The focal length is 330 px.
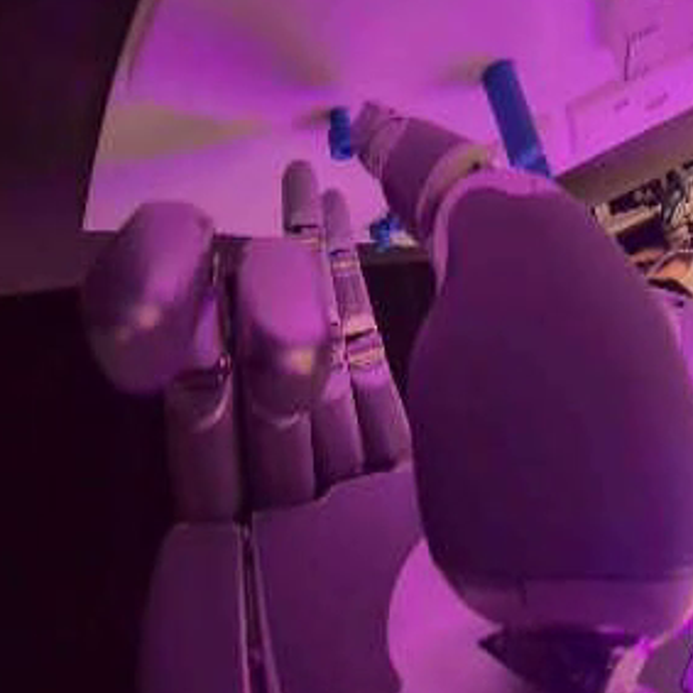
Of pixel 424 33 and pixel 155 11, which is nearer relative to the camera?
pixel 155 11

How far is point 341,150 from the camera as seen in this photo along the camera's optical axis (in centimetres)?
11.7

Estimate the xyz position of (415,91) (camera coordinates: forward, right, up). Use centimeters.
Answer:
(12.7, 2.8, 9.1)

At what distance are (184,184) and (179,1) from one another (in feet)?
0.278

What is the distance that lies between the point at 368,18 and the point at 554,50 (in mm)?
101

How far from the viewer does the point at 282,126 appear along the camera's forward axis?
0.128 meters

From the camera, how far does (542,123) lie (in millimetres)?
175

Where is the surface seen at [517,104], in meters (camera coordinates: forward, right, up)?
(0.106, 0.068, 0.079)

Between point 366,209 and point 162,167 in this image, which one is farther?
point 366,209

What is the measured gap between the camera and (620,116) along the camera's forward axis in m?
0.175

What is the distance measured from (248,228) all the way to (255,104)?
0.108m

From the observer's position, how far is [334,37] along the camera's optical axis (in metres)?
0.092

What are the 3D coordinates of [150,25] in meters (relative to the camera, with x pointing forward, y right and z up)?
(0.068, -0.060, 0.067)

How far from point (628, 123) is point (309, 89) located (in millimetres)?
292

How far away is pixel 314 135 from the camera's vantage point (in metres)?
0.140

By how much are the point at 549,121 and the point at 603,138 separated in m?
0.113

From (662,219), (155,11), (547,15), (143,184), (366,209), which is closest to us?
(155,11)

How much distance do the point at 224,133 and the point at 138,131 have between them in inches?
1.38

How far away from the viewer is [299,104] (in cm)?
11.8

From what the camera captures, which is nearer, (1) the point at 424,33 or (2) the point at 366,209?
(1) the point at 424,33

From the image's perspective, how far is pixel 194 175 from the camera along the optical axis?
140 mm

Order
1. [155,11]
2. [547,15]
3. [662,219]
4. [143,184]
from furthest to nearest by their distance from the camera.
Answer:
[662,219] → [143,184] → [547,15] → [155,11]

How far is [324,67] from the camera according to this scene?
0.104 metres
